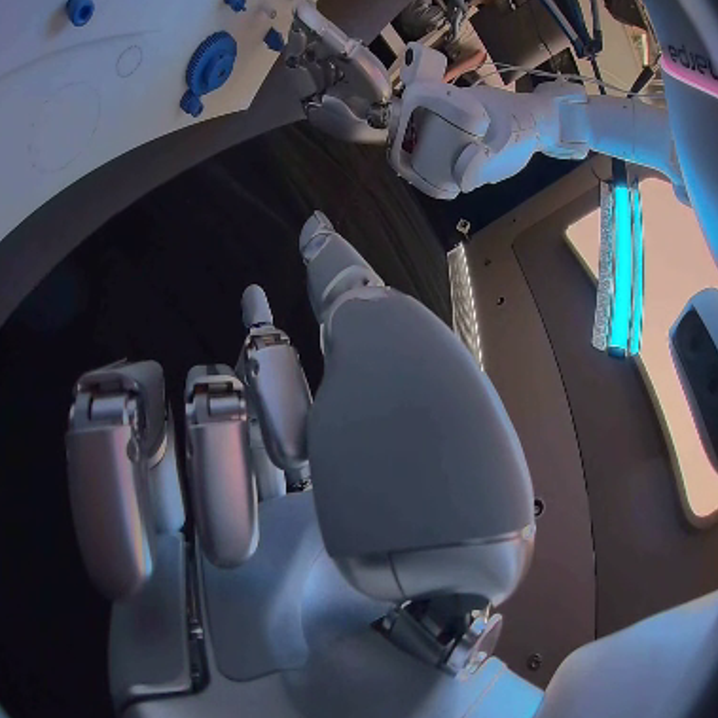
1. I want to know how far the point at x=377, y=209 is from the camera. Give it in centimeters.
147.7 centimeters
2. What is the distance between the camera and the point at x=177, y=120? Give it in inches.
7.6 inches
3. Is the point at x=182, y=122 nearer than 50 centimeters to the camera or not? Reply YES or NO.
YES
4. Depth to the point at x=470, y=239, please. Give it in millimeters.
2355 millimeters
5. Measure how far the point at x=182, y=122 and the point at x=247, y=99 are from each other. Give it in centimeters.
13.2 centimeters
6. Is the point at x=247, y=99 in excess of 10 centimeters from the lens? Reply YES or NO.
YES
